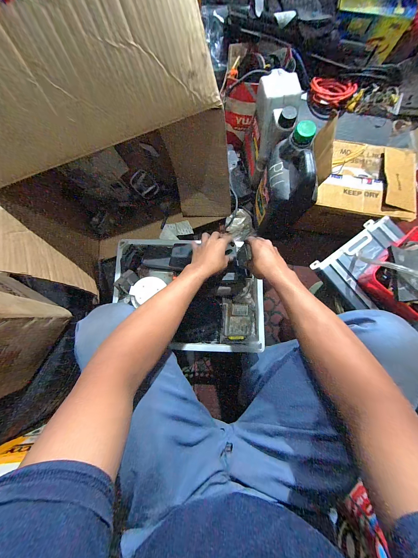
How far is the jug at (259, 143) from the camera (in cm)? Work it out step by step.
Opposite edges: (284, 70), (254, 187)
Actual size ≈ 37.0 cm
Size in pixels = √((284 − 254)² + (187 − 70)²) = 121 px
Focal length ≈ 200 px
Depth = focal length × actual size / size in pixels = 200 × 37.0 / 121 = 61.2 cm
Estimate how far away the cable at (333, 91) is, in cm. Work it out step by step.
Opposite edges: (309, 85), (356, 90)
Actual size ≈ 16.0 cm
Size in pixels = √((356 − 309)² + (90 − 85)²) = 47 px
Depth = focal length × actual size / size in pixels = 200 × 16.0 / 47 = 68.1 cm
